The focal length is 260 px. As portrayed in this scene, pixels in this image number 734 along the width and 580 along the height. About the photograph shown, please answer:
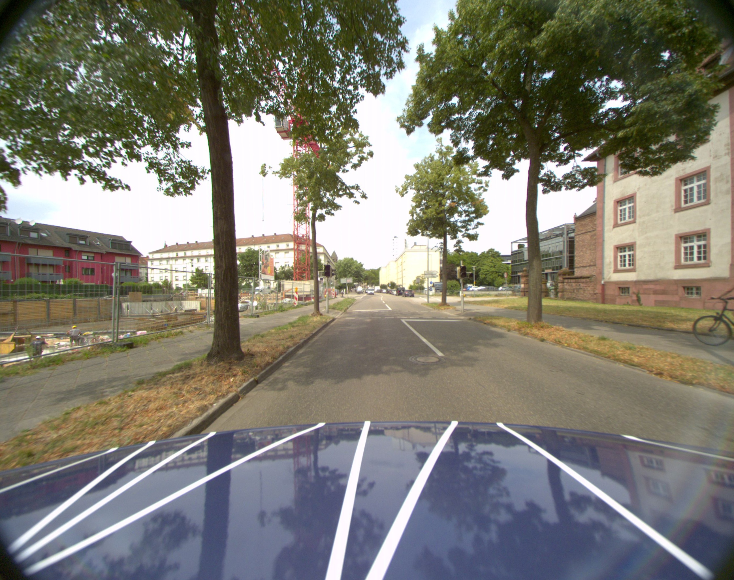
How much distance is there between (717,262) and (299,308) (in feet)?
80.4

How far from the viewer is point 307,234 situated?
39.1 m

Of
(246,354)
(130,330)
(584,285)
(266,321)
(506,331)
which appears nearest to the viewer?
(246,354)

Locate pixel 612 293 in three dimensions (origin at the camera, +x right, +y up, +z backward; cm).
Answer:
(1809, -7, -1911)

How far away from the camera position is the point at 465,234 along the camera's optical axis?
21.0 meters

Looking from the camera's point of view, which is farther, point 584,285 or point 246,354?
point 584,285

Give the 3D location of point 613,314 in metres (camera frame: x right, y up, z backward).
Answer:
(10.94, -0.95, -11.49)

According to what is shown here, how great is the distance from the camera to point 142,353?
6.16m

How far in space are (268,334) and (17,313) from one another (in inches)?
1655

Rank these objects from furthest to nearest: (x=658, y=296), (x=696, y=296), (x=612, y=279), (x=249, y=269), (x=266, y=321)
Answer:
(x=249, y=269) → (x=612, y=279) → (x=658, y=296) → (x=696, y=296) → (x=266, y=321)

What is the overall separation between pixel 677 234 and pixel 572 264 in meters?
62.8

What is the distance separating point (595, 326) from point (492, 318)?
3.69 m

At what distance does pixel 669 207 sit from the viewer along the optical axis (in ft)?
50.8

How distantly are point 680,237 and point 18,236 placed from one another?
77.0 meters

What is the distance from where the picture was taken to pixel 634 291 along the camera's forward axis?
1751 centimetres

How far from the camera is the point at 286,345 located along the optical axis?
719cm

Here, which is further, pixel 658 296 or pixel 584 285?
pixel 584 285

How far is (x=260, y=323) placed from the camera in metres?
11.6

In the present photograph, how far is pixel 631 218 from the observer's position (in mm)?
17898

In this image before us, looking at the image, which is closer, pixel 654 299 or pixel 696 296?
pixel 696 296

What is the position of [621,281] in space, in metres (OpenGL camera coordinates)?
(18.11, 0.78, -18.43)

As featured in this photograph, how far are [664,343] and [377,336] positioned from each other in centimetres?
763

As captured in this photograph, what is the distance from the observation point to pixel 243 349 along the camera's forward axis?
6.56 meters
